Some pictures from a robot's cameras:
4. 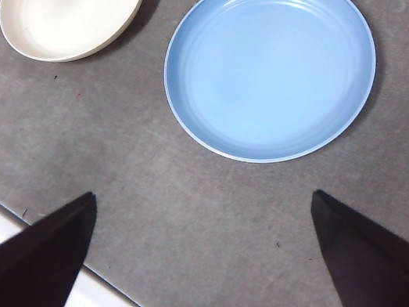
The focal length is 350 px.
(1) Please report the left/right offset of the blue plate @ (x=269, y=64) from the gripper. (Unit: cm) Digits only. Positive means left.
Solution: -6.6
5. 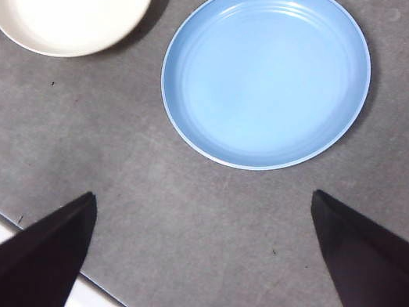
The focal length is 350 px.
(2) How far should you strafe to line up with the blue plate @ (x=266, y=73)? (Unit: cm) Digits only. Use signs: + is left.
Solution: -6.3
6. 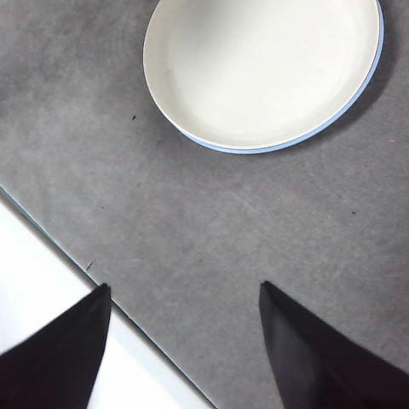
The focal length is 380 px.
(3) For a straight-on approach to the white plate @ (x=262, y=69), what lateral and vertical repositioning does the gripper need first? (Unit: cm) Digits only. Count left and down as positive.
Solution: -7.2, -5.9
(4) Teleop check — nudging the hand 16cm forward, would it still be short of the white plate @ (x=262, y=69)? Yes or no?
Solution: yes
